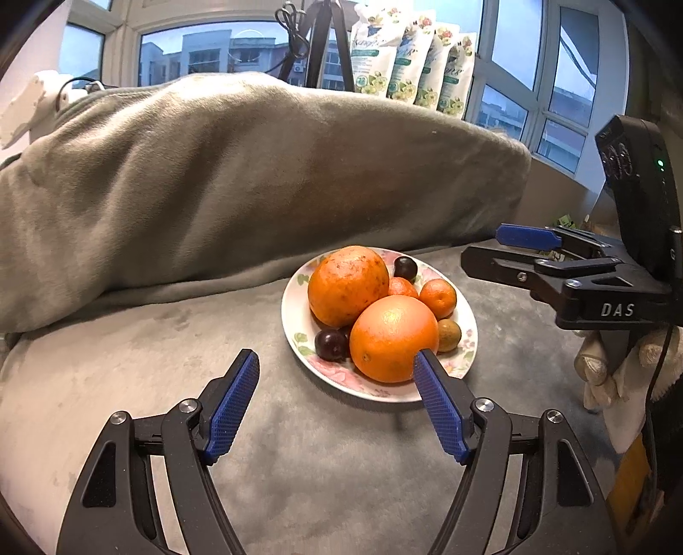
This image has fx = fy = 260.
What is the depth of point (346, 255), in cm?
20.3
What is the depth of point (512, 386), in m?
0.20
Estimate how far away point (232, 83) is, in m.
0.17
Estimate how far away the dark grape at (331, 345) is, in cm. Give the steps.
Real size ≈ 2.4 cm
Opposite edges: (331, 329), (331, 361)
Apparent size = 361 − 329 = 32 px
Depth = focal length × real size / apparent size = 260 × 2.4 / 32 = 19.5 cm
